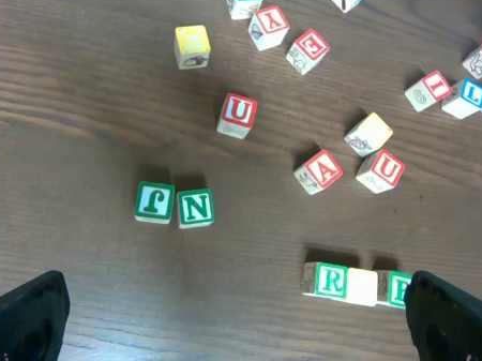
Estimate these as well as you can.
> Judging by the image, how wide do you think the skewed yellow cube at pixel [192, 43] is? Roughly is fine. Spell it out.
Three centimetres
> i wonder if the red-lettered cube at pixel [320, 171] is wider than 2 centimetres
Write 1 for yes and 0 for no.
1
> Along the viewing direction, how far away is the skewed yellow cube at pixel [192, 43]? Roughly is fine. Spell it out.
Thirty-four centimetres
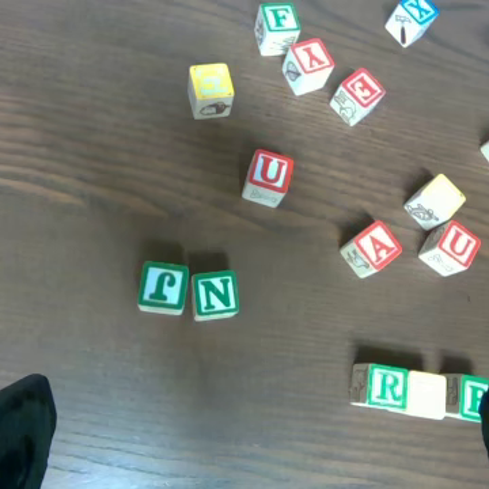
> Along the viewing direction, how far away is the skewed yellow cube at pixel [211, 86]? Roughly is fine. Spell it out.
Thirty-four centimetres
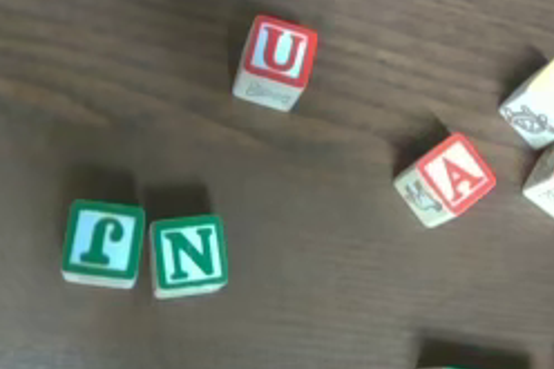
> Along the viewing direction, how far away is the red-lettered cube at pixel [450, 180]? Roughly is fine. Spell it out.
Thirty-three centimetres
